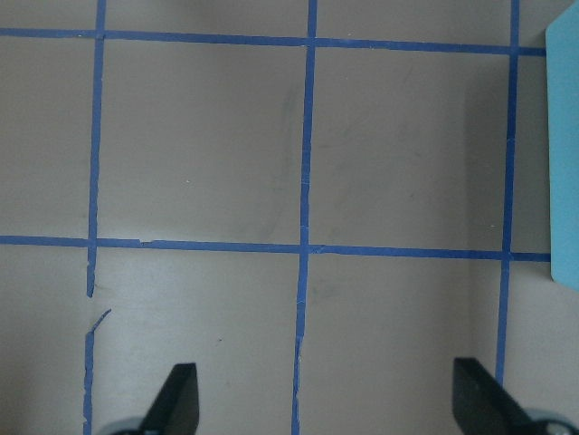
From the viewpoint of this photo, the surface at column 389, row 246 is 0.493 m away.
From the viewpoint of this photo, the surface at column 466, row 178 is 0.492 m away.
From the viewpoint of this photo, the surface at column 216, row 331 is 0.494 m away.
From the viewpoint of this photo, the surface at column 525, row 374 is 0.499 m away.
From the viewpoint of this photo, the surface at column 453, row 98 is 0.489 m away.
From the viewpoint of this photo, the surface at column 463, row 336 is 0.497 m away.
